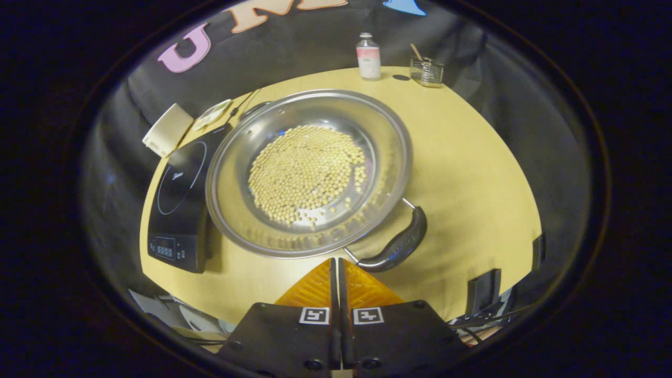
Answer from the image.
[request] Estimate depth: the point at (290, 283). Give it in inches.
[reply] 8.0 in
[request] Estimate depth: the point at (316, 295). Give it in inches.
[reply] 3.4 in
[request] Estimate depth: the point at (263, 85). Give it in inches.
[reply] 20.3 in
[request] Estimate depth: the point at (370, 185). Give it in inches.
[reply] 9.2 in
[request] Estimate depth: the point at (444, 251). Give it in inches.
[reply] 7.2 in
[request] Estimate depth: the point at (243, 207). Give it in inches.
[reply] 9.4 in
